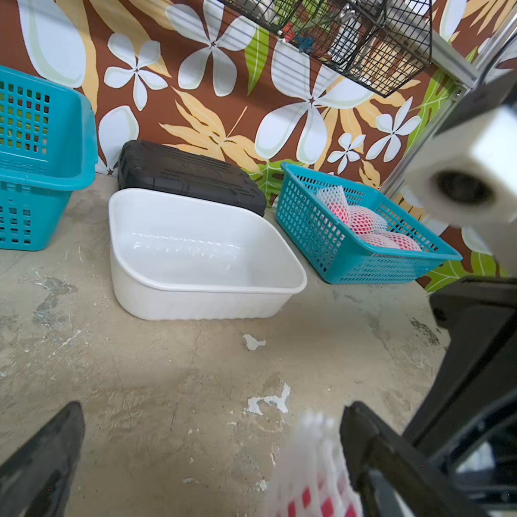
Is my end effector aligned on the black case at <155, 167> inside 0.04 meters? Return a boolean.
false
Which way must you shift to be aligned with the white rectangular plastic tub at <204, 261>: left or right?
left
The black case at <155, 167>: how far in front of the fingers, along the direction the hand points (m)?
around 0.374 meters
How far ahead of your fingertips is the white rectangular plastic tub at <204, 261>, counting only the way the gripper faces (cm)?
around 31.0 centimeters
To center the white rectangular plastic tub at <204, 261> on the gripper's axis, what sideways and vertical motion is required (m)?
0.015 meters to the left, 0.109 meters down
